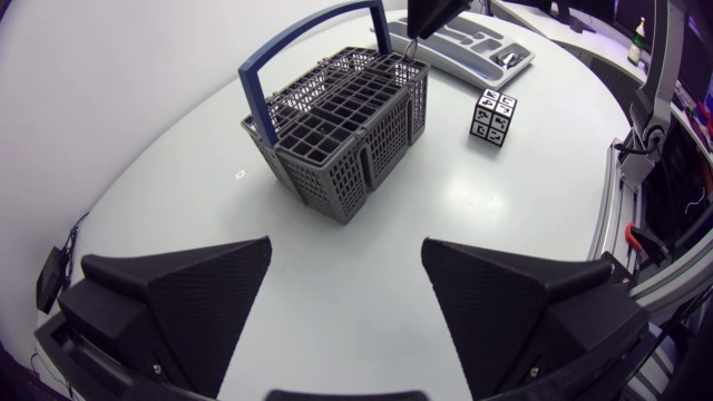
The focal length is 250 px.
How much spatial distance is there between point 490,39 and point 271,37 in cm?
62.7

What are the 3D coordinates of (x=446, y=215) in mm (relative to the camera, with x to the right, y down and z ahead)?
(126, 43, 300)

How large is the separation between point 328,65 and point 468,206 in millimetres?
278

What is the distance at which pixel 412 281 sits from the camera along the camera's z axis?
0.854ft

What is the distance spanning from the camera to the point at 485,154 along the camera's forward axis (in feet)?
1.127

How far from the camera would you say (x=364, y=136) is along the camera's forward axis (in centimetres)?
25.6

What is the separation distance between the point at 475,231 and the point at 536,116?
0.293 metres

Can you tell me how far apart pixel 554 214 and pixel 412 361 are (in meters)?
0.268

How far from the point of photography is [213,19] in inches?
19.99

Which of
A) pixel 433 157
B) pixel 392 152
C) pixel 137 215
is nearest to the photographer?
pixel 392 152

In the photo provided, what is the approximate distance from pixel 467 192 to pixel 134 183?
0.713m

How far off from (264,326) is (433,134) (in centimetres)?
36.8

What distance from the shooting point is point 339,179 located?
0.257m

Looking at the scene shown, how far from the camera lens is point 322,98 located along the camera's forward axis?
0.286m

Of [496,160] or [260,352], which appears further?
[496,160]

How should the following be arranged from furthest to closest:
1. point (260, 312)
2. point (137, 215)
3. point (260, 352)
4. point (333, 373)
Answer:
point (137, 215) > point (260, 312) > point (260, 352) > point (333, 373)

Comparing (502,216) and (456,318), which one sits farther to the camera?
(502,216)

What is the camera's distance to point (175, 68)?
1.683ft

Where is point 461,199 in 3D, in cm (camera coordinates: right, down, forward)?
(15.2, 2.4, 30.8)

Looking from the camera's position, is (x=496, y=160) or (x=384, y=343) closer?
(x=384, y=343)

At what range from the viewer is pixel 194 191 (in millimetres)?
407

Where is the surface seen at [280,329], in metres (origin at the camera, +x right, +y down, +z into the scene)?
(-0.076, 0.170, 0.250)

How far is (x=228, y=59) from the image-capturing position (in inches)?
24.11
